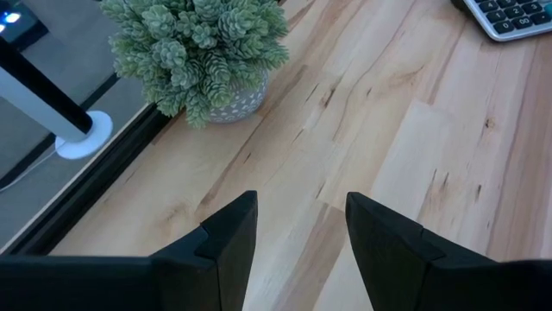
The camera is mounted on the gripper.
[request] Name the horizontal direction in the image that the green plant should be moved to align with the gripper.
[reply] Right.
[request] Please indicate whether the calculator is to the right or left of the gripper jaws in the image.
[reply] Right.
[request] Retreating from the green plant: gripper down or up in the image?
[reply] Down.
